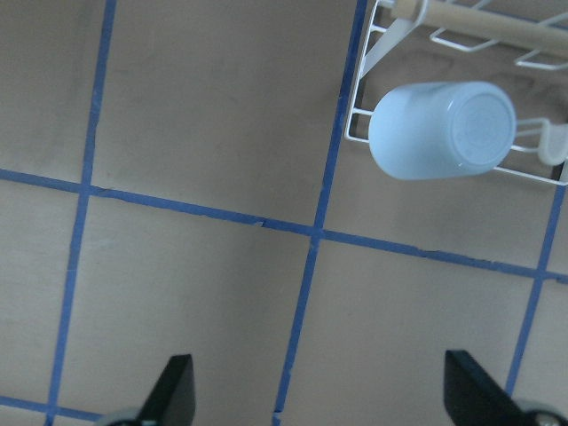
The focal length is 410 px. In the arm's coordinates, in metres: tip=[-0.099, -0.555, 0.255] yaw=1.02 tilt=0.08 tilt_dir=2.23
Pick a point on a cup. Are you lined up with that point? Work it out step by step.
Cup: pixel (432, 130)
Where the gripper would land: (291, 259)
Offset right in the picture ~ 0.086 m
Offset up in the picture ~ 0.103 m
Picture right, in the arm's axes = (cos(yaw), sin(yaw)) = (cos(1.02), sin(1.02)) = (0.523, 0.852)
Picture up, in the arm's axes = (-sin(yaw), cos(yaw)) = (-0.852, 0.523)
Move = offset right * picture right + offset up * picture up = 0.086 * (0.523, 0.852) + 0.103 * (-0.852, 0.523) = (-0.043, 0.127) m
Goal = tip + move = (-0.099, -0.555) + (-0.043, 0.127) = (-0.142, -0.428) m
Distance to move = sqrt((-0.043)**2 + 0.127**2) = 0.134 m
Lined up (within 0.02 m)? 0.134 >= 0.02, so no
